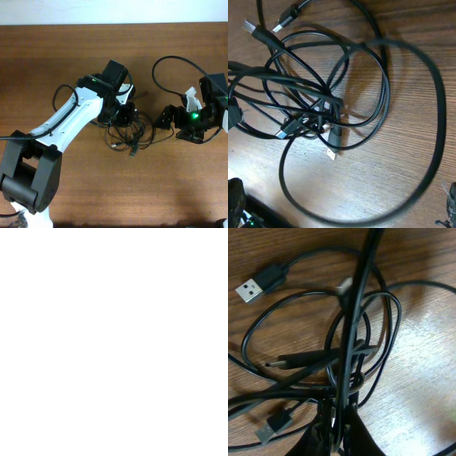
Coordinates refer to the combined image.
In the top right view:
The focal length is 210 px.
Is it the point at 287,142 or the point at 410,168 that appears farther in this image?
the point at 287,142

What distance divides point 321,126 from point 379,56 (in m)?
0.09

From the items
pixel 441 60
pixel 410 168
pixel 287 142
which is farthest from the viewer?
pixel 287 142

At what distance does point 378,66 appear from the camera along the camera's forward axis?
0.536 ft

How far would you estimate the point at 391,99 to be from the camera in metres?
0.17

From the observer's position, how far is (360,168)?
22.4 cm

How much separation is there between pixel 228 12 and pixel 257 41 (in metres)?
0.06

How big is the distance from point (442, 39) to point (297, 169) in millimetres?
257

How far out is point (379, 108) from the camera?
176mm

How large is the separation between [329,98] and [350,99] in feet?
0.06

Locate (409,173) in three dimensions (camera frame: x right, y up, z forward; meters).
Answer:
(0.059, -0.051, 0.185)

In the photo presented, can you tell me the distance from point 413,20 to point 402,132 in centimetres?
8.5

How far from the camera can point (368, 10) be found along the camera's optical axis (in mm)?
150

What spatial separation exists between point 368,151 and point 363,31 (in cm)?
11.0

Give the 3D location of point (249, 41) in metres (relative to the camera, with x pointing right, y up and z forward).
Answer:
(-0.112, 0.088, 0.260)

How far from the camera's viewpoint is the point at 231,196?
0.09 meters

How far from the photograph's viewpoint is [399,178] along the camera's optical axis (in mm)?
195

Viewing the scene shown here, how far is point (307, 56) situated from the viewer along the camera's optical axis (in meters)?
0.21

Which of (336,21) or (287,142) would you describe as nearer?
(336,21)

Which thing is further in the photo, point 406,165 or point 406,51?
point 406,165

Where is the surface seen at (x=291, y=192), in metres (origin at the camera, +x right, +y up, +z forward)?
(-0.083, -0.130, 0.356)

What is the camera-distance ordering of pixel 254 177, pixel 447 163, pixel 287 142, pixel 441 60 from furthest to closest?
pixel 254 177, pixel 287 142, pixel 447 163, pixel 441 60

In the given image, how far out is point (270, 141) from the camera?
1.086 feet
